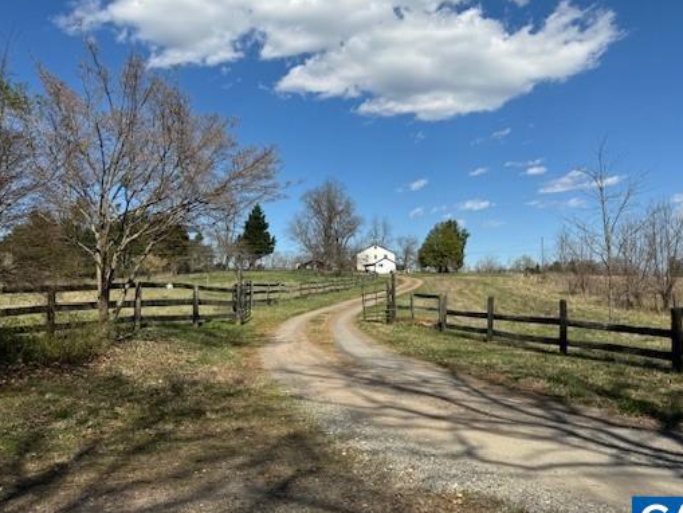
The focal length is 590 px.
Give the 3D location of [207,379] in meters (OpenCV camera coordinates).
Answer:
(-2.47, 2.26, 10.89)

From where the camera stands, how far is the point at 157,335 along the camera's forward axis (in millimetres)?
15364

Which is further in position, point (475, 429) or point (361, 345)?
point (361, 345)

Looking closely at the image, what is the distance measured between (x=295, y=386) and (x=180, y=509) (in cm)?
576

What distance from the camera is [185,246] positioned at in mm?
20848

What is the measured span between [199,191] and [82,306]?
3.78 meters

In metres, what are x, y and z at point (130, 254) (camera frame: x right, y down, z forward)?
(-5.55, -0.05, 15.52)

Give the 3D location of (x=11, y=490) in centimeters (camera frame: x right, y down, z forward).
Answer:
(-293, 208, 528)

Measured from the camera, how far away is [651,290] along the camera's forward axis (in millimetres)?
32843

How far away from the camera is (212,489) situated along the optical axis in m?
5.10

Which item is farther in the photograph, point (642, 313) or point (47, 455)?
point (642, 313)

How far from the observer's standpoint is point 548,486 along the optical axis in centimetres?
508

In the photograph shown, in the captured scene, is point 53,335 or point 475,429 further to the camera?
point 53,335

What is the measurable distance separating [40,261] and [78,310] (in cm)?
412

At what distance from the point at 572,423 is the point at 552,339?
661 centimetres

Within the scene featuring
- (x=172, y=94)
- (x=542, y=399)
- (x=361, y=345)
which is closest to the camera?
(x=542, y=399)

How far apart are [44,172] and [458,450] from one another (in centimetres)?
928

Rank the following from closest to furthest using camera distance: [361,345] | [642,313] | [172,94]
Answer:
[172,94] → [361,345] → [642,313]

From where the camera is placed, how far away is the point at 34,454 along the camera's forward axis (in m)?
6.32

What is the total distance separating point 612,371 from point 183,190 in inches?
403

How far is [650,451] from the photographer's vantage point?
617 centimetres

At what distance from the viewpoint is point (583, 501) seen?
4707 mm

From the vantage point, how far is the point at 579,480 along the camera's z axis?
5244 millimetres
